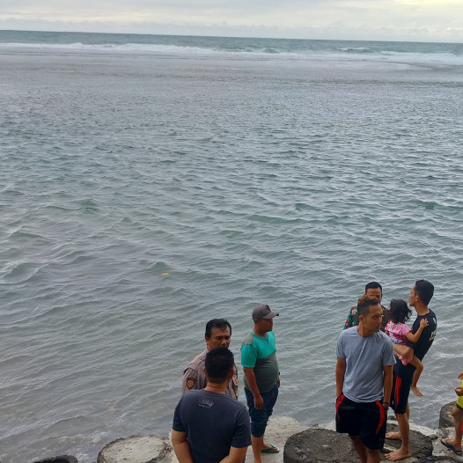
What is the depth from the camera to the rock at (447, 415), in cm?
823.4
